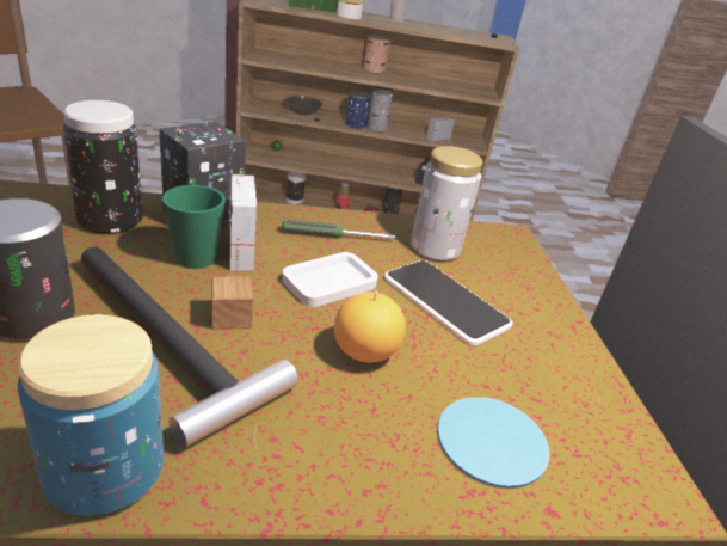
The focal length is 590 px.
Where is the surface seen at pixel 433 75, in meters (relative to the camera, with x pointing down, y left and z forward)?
(-0.678, -0.243, 2.014)

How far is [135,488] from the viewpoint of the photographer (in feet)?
1.323

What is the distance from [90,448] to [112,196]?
385 millimetres

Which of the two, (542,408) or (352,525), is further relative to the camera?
(542,408)

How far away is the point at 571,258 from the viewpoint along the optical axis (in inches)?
99.17

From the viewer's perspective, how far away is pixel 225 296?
0.566 m

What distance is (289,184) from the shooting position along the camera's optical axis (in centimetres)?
215.3

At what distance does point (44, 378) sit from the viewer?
1.136 ft

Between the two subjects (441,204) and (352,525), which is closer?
(352,525)

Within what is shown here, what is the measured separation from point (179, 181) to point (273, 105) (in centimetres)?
143.8

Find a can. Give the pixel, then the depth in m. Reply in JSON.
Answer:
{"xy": [24, 269], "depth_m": 0.492}

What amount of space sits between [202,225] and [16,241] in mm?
189

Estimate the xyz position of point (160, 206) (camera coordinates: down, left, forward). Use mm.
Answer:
(-89, 268, 774)

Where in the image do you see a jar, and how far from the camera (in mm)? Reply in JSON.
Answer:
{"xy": [92, 412], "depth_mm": 351}

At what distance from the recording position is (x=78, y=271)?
63.0 centimetres

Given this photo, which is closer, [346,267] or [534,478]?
[534,478]

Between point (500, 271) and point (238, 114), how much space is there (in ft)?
4.729

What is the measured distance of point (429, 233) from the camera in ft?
2.404

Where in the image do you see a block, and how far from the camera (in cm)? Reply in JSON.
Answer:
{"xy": [232, 302], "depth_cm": 56.9}

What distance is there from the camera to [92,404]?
348 mm

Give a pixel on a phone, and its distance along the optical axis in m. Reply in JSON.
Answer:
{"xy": [449, 302], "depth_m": 0.665}
